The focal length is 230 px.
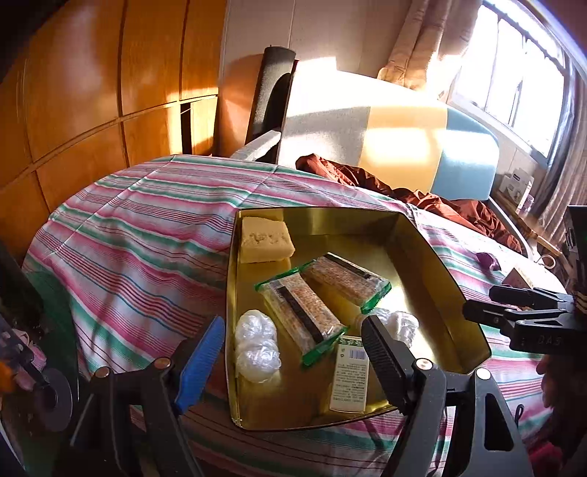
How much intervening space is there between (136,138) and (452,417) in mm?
1127

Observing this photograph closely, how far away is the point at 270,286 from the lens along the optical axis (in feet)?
0.82

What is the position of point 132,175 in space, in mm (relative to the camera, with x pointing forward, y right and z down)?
(495, -457, -233)

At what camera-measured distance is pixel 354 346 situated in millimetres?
185

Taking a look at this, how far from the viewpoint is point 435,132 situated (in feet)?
2.49

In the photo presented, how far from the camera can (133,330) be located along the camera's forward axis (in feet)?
0.66

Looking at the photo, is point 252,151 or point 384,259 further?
point 252,151

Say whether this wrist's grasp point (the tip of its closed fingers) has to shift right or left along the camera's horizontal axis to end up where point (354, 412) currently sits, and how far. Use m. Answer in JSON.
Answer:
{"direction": "right", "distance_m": 0.049}

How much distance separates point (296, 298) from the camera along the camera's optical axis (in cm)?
24.0

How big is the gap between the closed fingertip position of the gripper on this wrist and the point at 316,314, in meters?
0.10

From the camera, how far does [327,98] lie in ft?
2.67

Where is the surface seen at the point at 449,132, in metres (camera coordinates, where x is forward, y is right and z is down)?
(0.736, 0.736, -0.579)

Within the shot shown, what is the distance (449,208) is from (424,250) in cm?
32.9

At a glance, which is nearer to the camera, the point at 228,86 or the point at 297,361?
the point at 297,361

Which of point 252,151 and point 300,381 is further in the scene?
point 252,151

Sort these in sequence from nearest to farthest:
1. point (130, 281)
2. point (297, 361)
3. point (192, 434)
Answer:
1. point (192, 434)
2. point (297, 361)
3. point (130, 281)

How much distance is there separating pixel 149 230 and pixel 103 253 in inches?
3.76

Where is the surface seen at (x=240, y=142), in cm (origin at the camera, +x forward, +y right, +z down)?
(121.8, -31.0, -69.1)

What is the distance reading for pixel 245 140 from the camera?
3.550 feet

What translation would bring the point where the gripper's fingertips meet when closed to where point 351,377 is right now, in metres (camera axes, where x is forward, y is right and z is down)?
(0.033, 0.050, 0.066)

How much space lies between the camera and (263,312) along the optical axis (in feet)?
0.81

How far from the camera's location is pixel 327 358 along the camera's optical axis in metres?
0.21

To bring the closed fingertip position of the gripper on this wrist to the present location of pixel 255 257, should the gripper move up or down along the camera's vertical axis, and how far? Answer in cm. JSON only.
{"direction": "up", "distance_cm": 3.4}

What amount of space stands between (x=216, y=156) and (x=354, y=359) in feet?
4.77

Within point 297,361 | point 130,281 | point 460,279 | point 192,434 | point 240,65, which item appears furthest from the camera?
point 240,65

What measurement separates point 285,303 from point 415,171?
96.5 centimetres

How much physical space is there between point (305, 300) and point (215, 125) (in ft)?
4.43
